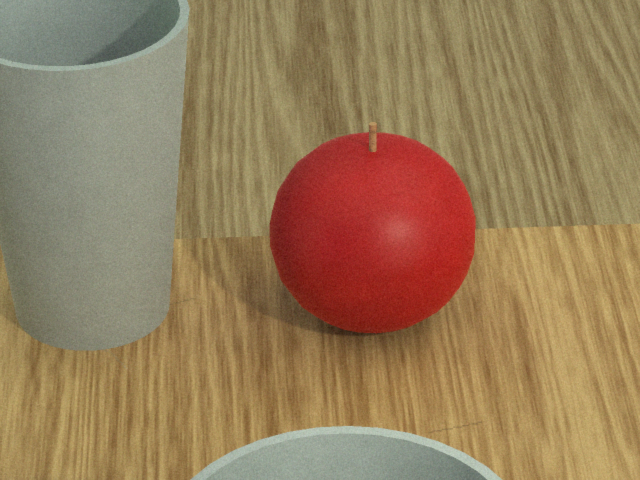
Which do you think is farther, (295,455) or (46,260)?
(46,260)

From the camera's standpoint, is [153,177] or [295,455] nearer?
[295,455]

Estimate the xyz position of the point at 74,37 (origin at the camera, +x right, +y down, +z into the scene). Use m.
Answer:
(-0.083, -0.069, 0.788)

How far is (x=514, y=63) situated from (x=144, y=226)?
1920mm

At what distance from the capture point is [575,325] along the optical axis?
79.6cm

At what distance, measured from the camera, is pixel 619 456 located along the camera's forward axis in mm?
735

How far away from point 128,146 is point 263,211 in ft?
5.416

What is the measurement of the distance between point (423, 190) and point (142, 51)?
105 mm

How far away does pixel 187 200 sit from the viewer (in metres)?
2.410

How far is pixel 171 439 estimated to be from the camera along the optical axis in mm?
745

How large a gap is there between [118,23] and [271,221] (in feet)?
0.278

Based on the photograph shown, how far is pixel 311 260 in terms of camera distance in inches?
29.96

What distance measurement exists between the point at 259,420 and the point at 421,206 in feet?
0.287

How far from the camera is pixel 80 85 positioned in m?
0.719

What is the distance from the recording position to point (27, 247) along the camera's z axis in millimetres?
765

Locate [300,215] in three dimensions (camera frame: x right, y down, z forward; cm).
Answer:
(-0.6, -0.8, 76.3)

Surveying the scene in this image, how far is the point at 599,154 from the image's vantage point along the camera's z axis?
8.137 feet

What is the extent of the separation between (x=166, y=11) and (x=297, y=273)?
0.318 feet

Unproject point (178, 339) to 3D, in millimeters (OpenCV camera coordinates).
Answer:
(-48, 34, 791)

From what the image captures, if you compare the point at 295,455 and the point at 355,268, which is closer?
the point at 295,455

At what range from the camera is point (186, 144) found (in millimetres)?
2506
